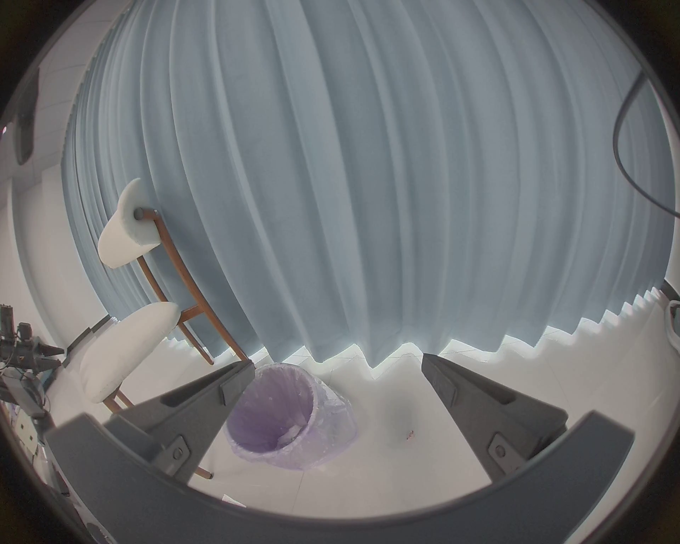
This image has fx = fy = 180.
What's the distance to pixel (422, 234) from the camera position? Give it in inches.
15.7
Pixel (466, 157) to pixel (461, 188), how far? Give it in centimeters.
6.7
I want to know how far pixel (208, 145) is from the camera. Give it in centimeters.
37.5
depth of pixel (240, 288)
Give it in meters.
0.557
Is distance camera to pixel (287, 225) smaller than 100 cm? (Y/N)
Y
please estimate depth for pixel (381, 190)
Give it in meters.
0.387
